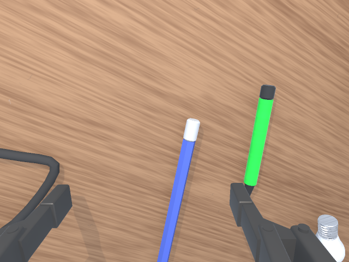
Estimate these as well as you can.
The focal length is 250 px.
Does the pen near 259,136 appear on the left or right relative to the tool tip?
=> With respect to the fingers, the pen near 259,136 is located on the right.
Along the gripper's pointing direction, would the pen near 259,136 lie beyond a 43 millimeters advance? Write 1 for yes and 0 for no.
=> 0
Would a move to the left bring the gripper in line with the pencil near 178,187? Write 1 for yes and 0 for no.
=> 0
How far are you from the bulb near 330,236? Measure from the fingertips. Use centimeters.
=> The straight-line distance between the gripper tips and the bulb near 330,236 is 15.0 centimeters.
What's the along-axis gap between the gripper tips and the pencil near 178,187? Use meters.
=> The pencil near 178,187 lies ahead of the gripper tips, along the gripper axis, by 0.016 meters.
